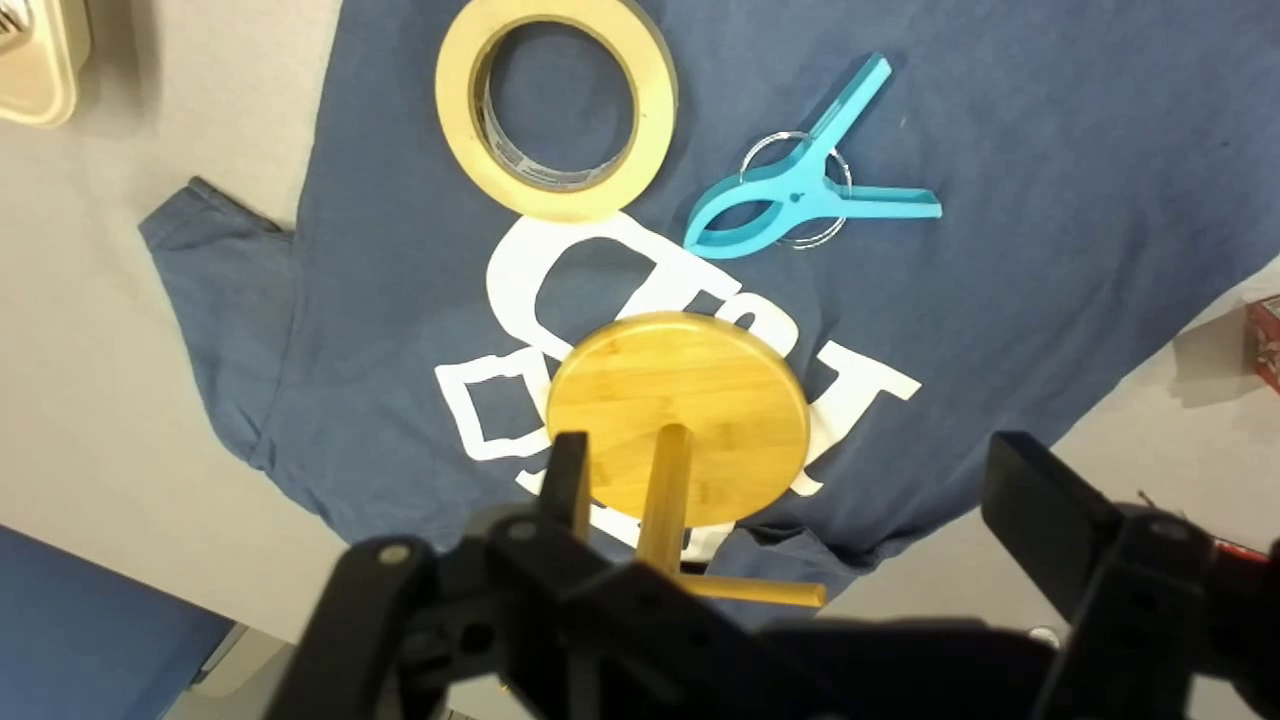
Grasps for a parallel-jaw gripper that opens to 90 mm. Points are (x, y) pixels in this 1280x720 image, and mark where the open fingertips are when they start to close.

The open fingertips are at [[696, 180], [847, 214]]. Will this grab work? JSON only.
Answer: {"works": false, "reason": "finger_hits_object"}

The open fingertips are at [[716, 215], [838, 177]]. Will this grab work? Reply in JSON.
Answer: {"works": false, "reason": "too_narrow"}

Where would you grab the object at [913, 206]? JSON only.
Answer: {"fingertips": [[766, 137], [822, 257]]}

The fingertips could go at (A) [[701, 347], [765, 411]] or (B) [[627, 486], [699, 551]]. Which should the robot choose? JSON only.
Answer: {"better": "B", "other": "finger_hits_object"}

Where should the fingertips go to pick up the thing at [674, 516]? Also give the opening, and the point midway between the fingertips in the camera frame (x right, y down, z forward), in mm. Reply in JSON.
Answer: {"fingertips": [[641, 482], [692, 550]], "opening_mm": 51, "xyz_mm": [14, 83, 390]}

